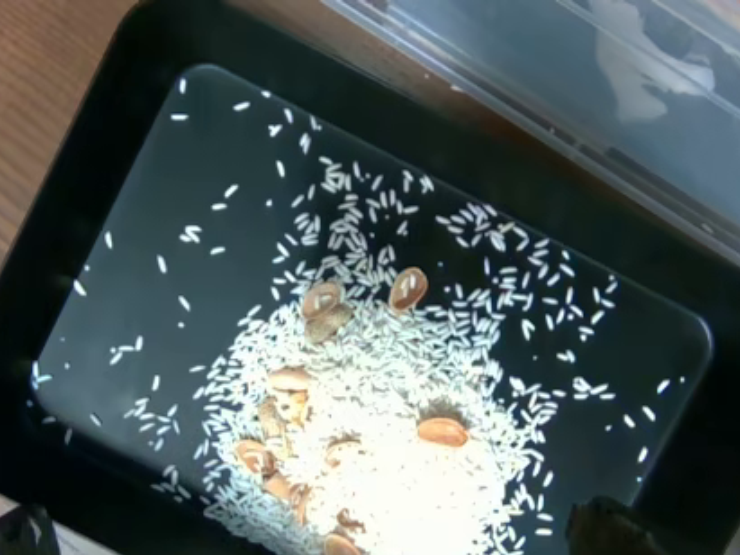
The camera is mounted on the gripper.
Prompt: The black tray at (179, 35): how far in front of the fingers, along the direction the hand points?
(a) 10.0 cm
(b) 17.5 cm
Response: b

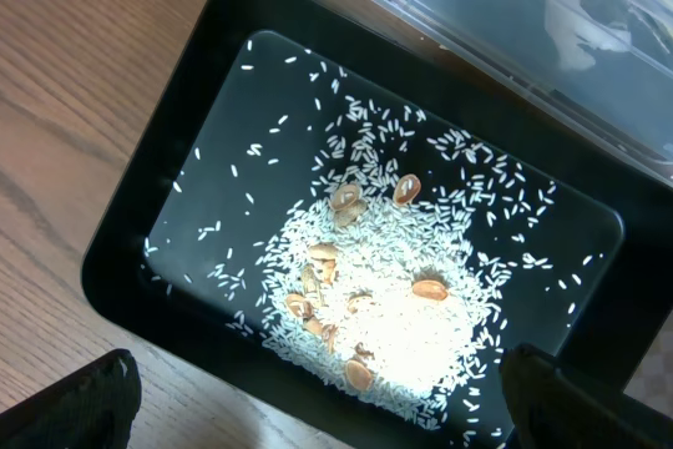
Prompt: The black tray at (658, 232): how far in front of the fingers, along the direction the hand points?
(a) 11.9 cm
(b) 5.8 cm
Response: a

